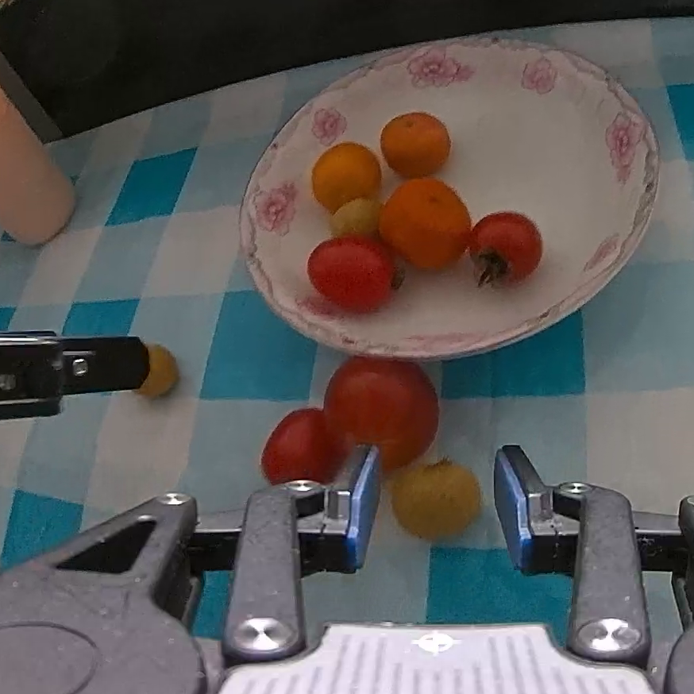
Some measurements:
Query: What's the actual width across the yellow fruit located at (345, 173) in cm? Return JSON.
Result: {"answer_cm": 3.2}
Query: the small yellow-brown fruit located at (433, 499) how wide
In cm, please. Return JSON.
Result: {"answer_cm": 3.0}
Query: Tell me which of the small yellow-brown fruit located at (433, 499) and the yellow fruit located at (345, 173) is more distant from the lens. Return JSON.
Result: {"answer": "yellow fruit"}
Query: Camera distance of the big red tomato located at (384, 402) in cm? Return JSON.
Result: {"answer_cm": 19.6}
